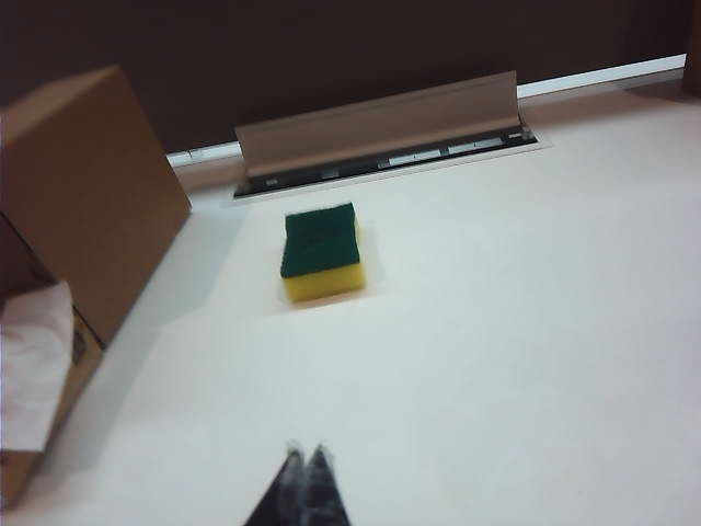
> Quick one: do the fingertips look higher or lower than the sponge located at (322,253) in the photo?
lower
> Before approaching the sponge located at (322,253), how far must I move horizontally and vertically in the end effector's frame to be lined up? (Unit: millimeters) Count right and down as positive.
(-28, 140)
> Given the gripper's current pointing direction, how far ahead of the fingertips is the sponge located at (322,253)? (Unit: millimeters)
311
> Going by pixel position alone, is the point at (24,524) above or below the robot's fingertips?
below
